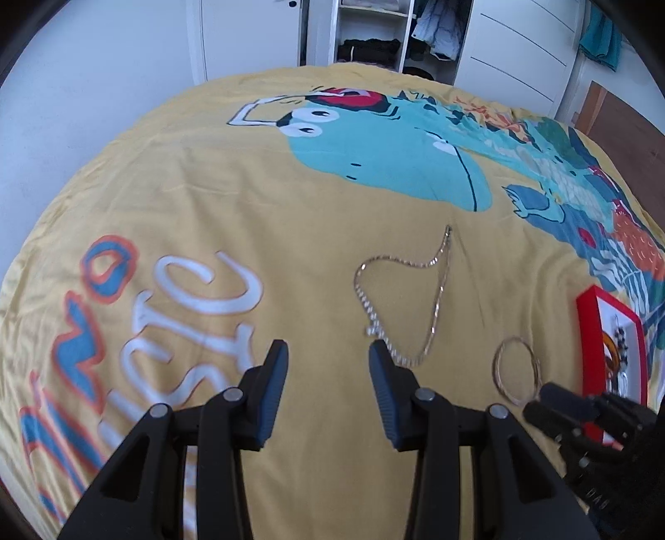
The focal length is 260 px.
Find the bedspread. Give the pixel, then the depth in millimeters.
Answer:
(207, 199), 255 millimeters

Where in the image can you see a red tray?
(586, 332)

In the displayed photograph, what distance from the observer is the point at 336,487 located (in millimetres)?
130

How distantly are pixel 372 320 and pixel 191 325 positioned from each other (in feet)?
0.479

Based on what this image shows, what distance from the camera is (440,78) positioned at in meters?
1.136

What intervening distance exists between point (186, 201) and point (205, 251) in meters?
0.087

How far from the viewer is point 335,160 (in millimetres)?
316

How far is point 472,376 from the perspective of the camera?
178mm

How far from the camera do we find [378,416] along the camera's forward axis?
0.160m

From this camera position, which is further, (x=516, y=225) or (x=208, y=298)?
(x=516, y=225)

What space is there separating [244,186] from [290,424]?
0.823 feet

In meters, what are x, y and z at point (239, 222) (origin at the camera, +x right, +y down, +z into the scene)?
(-0.091, -0.058, 0.241)

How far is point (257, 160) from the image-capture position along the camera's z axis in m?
0.306

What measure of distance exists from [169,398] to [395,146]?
42.7cm

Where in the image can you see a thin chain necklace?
[398, 299]

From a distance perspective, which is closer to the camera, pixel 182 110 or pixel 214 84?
pixel 182 110

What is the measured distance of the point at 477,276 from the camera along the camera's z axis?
0.754 feet

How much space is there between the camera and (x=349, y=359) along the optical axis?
18.4cm

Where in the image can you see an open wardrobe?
(374, 33)

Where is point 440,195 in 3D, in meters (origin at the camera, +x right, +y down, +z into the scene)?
(0.142, -0.109, 0.293)

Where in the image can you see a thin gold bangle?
[515,369]

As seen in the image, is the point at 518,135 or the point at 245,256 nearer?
the point at 245,256
